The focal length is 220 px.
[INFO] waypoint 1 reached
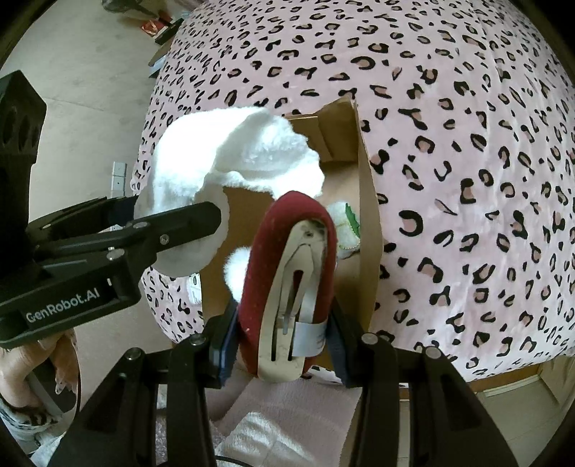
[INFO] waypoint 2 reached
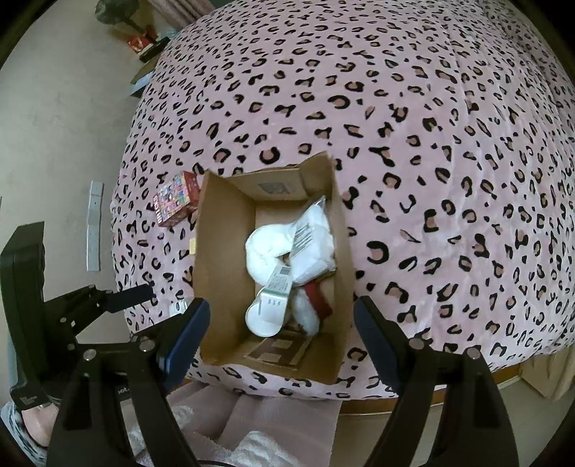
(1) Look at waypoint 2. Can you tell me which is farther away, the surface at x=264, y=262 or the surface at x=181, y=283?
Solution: The surface at x=181, y=283 lies farther out.
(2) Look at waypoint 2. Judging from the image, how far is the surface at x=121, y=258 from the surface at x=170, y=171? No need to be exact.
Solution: That's roughly 0.29 m.
